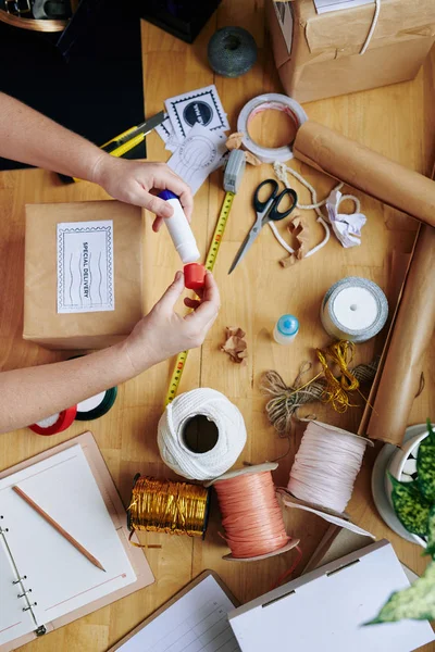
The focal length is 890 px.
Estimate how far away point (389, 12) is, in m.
1.130
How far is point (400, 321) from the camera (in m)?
1.188
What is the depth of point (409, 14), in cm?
113.7
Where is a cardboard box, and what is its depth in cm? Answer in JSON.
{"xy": [114, 278], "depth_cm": 112.5}
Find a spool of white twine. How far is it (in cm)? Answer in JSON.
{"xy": [212, 414], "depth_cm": 114.1}
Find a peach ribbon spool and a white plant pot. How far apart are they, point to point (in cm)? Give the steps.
Peach ribbon spool: at (251, 514), depth ~ 113.9 cm
White plant pot: at (405, 469), depth ~ 112.0 cm
Offset across the image ~ 20.1 cm
Depth offset = 113.9 - 112.0 = 1.9 cm
Straight-line distance = sqrt(offset across the image**2 + depth offset**2) = sqrt(20.1**2 + 1.9**2) = 20.2 cm
